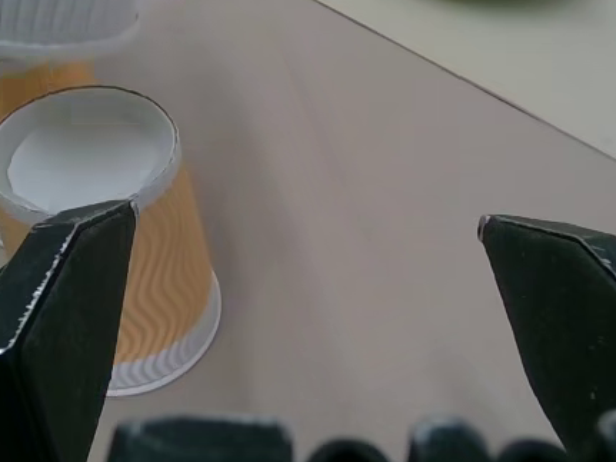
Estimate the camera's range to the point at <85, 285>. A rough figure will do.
7 cm.
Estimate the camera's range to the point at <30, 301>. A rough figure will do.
6 cm.
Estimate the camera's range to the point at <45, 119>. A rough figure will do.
16 cm.
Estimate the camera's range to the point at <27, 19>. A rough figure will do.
15 cm.
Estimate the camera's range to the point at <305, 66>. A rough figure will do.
33 cm.
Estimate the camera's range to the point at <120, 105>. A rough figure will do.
16 cm.
